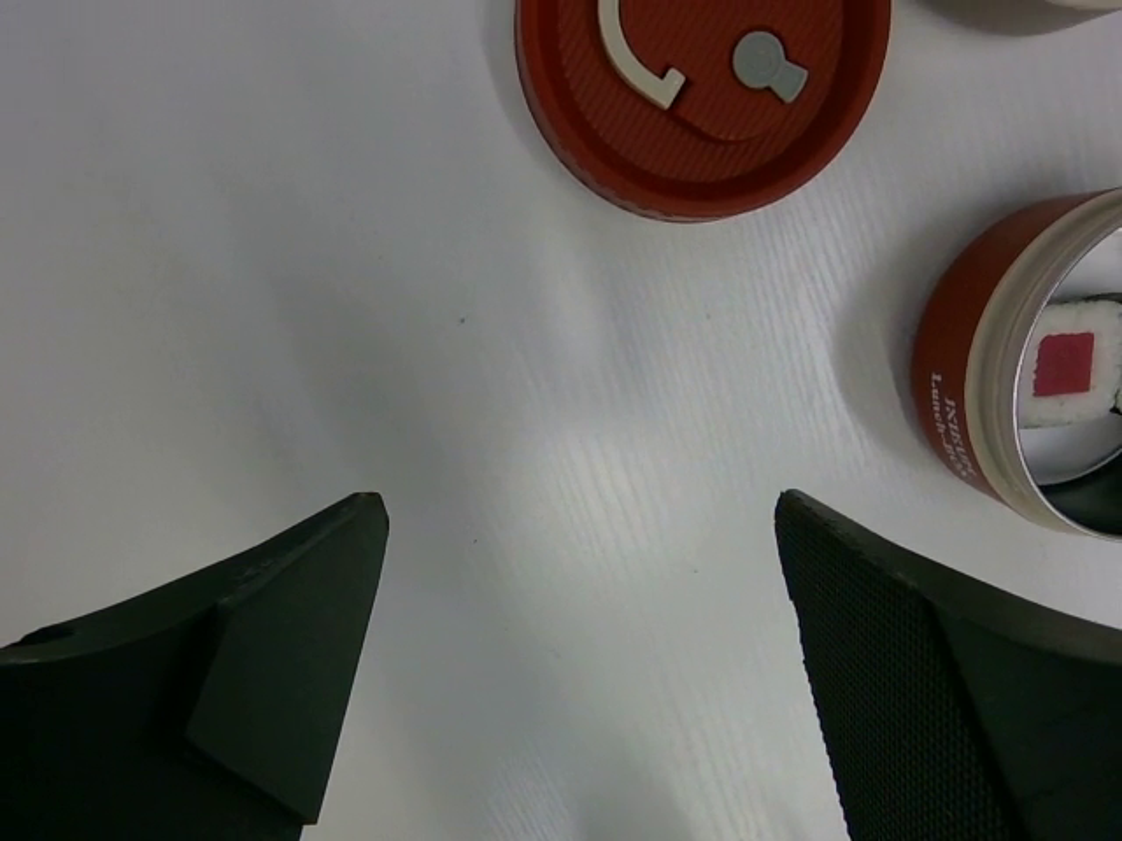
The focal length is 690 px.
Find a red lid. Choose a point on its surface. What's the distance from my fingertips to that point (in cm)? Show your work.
Where the fingertips would meet: pixel (574, 509), depth ≈ 14.9 cm
Red lid: pixel (698, 109), depth ≈ 21.1 cm
Ahead = object depth - fingertip depth = 21.1 - 14.9 = 6.2 cm
Right of the fingertips ≈ 3.9 cm
Down from the fingertips ≈ -11.6 cm
Total distance = sqrt(ahead^2 + right^2 + down^2) = sqrt(6.2^2 + 3.9^2 + (-11.6)^2) = 13.7 cm
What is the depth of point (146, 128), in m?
0.211
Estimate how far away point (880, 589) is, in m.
0.096
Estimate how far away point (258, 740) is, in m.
0.093
